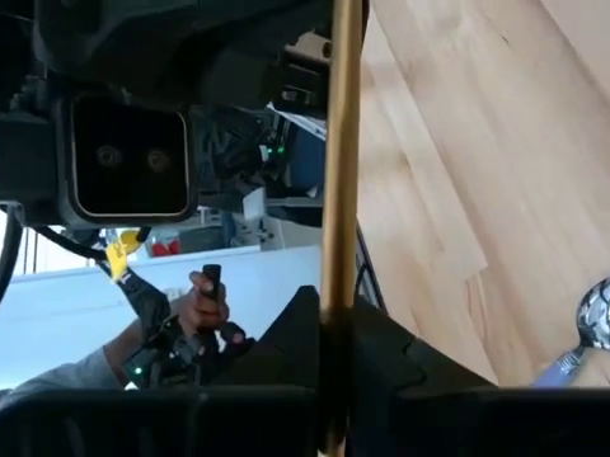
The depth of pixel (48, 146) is 13.9 centimetres.
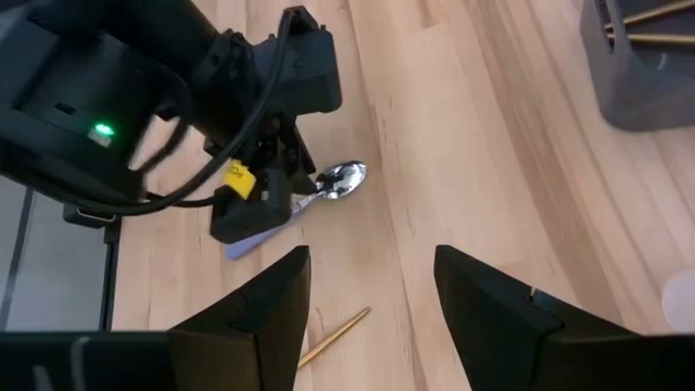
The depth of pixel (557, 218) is 26.5 centimetres.
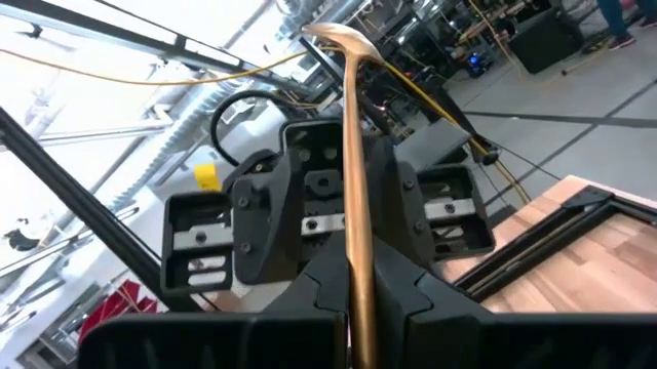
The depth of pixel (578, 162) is 226.9 centimetres.
